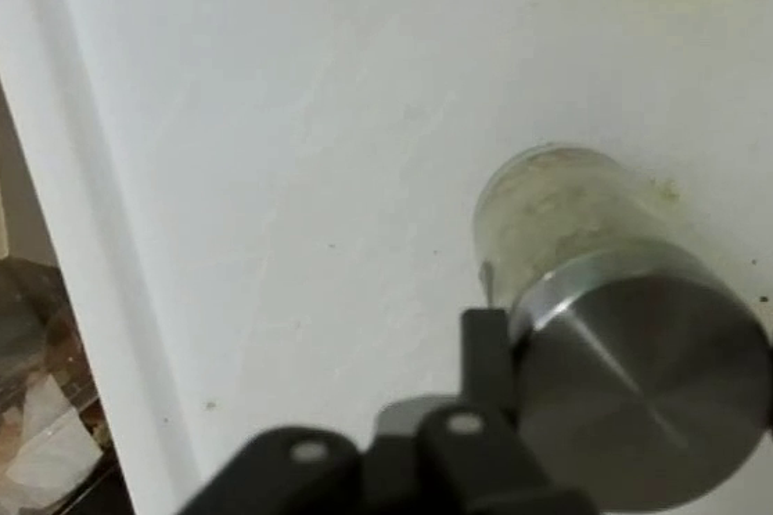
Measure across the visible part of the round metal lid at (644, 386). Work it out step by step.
Physical size ~ 3.9 cm
Endpoints: (644, 276), (644, 511)
Size in the image = 511 - 276 = 235 px
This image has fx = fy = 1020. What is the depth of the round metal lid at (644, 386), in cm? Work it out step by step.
Distance = focal length * physical size / size in the image = 1020 * 3.9 / 235 = 16.9 cm
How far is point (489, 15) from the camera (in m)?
0.247
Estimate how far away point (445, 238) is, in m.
0.264
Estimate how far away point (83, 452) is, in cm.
49.4
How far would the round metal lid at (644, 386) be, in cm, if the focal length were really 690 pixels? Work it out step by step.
Distance = focal length * physical size / size in the image = 690 * 3.9 / 235 = 11.5 cm
